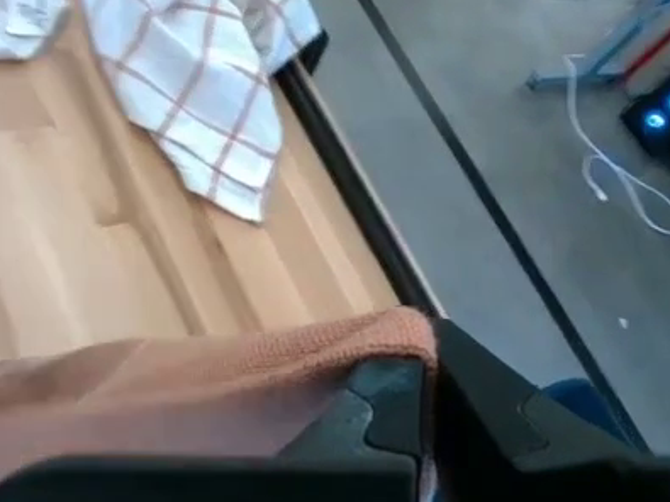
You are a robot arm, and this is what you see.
(1) Tell me the distance between the camera and the point at <178, 107>. I need it in m. A rough figure will do. Answer in JSON.
Solution: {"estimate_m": 0.5}
(2) Tell me the distance between the camera and the point at <177, 331>. I need it in m. A rough figure will do. Answer in JSON.
Solution: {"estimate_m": 0.4}
(3) Tell me the distance between the camera and the point at <479, 34>. I need it in m. A rough figure will do. Answer in JSON.
Solution: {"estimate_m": 2.4}
(4) Tell me the distance between the camera and the point at <613, 292>. I need it in m. A rough figure will do. Answer in JSON.
Solution: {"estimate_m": 1.9}
(5) Tell me the distance between the camera and the point at <316, 370>. I need it in m. A rough figure will do. Answer in JSON.
Solution: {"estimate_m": 0.1}
